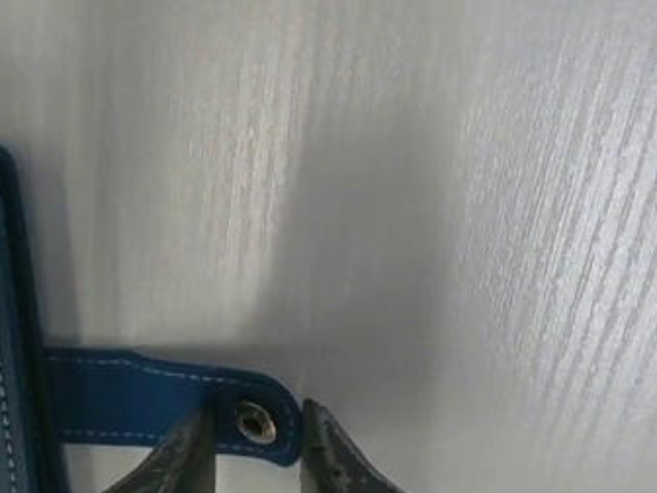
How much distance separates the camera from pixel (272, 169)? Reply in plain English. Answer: The depth is 5.5 in.
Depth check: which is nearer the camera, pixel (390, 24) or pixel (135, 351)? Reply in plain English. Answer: That would be pixel (390, 24).
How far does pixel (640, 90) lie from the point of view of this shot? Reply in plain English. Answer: The camera is 5.0 in from pixel (640, 90).
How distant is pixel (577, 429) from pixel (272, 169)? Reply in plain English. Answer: ~2.9 in
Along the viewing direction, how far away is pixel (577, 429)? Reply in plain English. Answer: Estimated at 5.6 in.
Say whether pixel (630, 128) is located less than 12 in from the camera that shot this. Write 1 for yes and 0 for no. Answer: 1
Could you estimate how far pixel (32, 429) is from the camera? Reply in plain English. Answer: 5.6 in or so.
